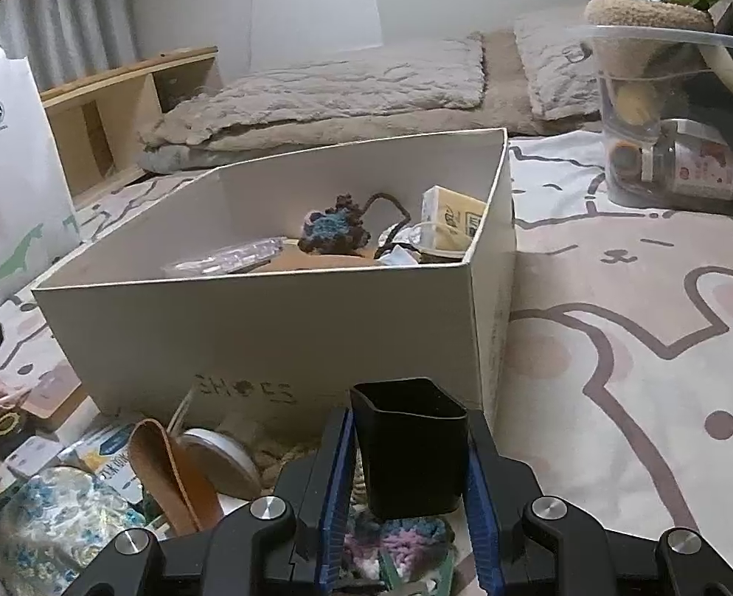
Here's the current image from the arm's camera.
Taking point (49,470) as the reference, how far behind it is point (645,220) in depth?
1) 4.3 centimeters
2) 9.5 centimeters
3) 20.7 centimeters
4) 45.2 centimeters

3

Farther one, point (29,306) or point (692,448)?
1) point (692,448)
2) point (29,306)

2

Give me the range from the camera to point (621,83).
1) 42.0 centimeters
2) 25.3 centimeters

1

Looking at this photo, what's the depth of point (272,234)?
1) 101.9 centimeters
2) 48.5 centimeters

2

Quick one: depth of point (367,532)?
1) 5.5 centimeters
2) 16.8 centimeters
3) 11.6 centimeters
4) 8.0 centimeters

2

Measure the straight-line distance from point (645,220) to point (621,83).
1) 31.5 centimeters
2) 114.1 centimeters
3) 16.5 centimeters
4) 59.9 centimeters

3

